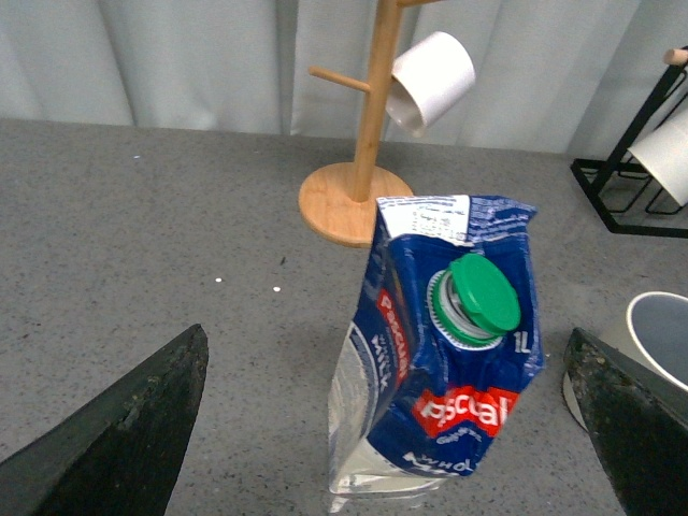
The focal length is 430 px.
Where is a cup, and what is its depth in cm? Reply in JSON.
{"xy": [433, 74], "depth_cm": 36.9}
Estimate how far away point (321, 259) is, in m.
0.418
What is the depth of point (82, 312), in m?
0.349
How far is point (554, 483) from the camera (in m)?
0.300
